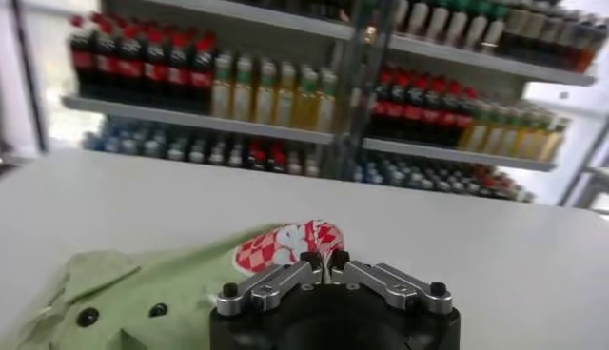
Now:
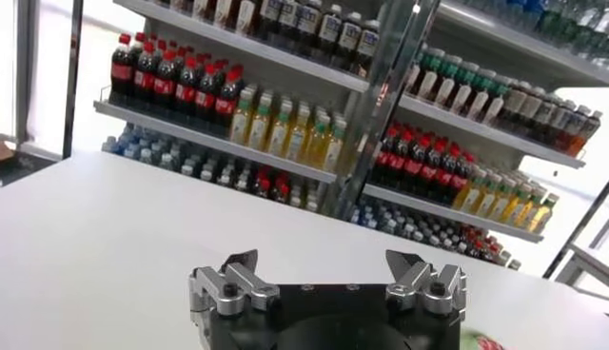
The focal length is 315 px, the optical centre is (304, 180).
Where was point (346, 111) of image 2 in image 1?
[334, 64]
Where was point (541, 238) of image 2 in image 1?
[554, 166]
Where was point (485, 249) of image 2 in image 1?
[497, 186]
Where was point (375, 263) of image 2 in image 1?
[387, 223]
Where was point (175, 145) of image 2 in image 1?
[159, 130]
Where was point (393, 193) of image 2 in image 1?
[395, 144]
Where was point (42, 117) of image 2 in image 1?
[20, 125]
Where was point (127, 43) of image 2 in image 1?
[81, 26]
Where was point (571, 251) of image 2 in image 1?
[588, 175]
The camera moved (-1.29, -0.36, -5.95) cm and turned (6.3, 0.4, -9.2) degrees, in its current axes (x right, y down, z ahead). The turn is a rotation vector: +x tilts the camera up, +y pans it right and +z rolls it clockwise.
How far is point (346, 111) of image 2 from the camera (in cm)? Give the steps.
In image 1: (334, 64)
Lens distortion: small
Without the rotation = (334, 64) rotated by (-6.3, -0.4, 9.2) degrees = (346, 108)
Shift in y = 108 − 111 = -3 px, too small to triangulate
Estimated depth ≈ 144.0 cm
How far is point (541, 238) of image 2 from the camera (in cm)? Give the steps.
In image 1: (554, 166)
Lens distortion: small
Without the rotation = (554, 166) rotated by (-6.3, -0.4, 9.2) degrees = (549, 241)
Shift in x = 549 − 541 = 8 px, too small to triangulate
Estimated depth ≈ 136.9 cm
